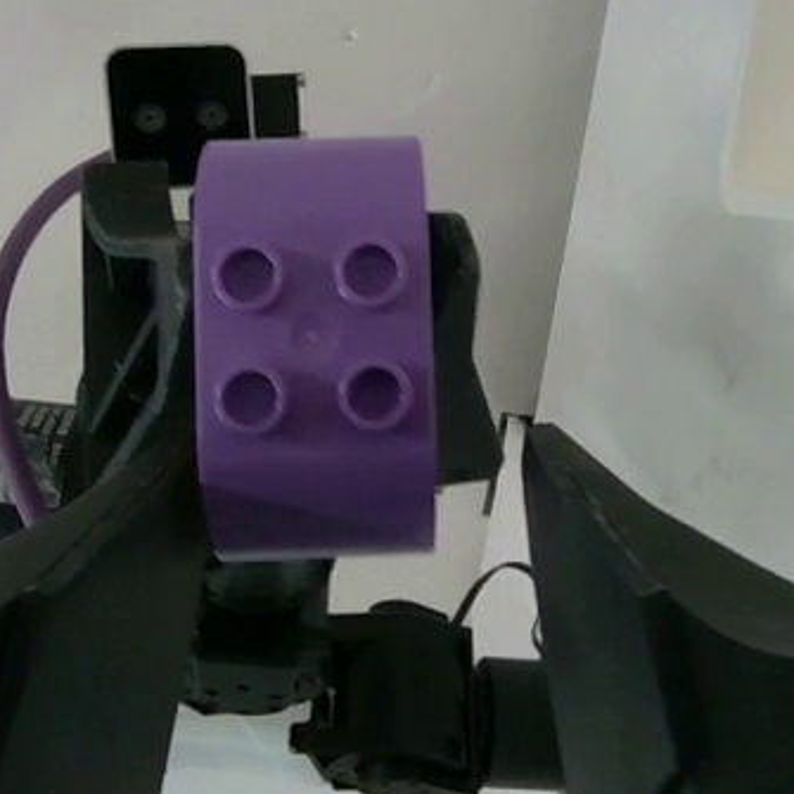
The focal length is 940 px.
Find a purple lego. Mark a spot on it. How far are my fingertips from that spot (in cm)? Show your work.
Where the fingertips would meet: at (367, 443), depth ≈ 14.9 cm
Purple lego: at (314, 273), depth ≈ 13.0 cm
Ahead = object depth - fingertip depth = 13.0 - 14.9 = -1.9 cm
Right of the fingertips ≈ -0.7 cm
Down from the fingertips ≈ -2.6 cm
Straight-line distance = √(ahead² + right² + down²) = √((-1.9)² + (-0.7)² + (-2.6)²) = 3.3 cm
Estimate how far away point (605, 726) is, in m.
0.095
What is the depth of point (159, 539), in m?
0.118
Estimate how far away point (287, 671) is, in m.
0.324
